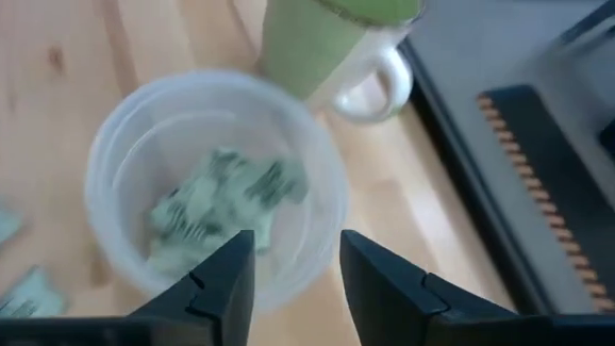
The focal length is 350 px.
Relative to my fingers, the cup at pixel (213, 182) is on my left.
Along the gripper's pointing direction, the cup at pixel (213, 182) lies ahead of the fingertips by 8.5cm.
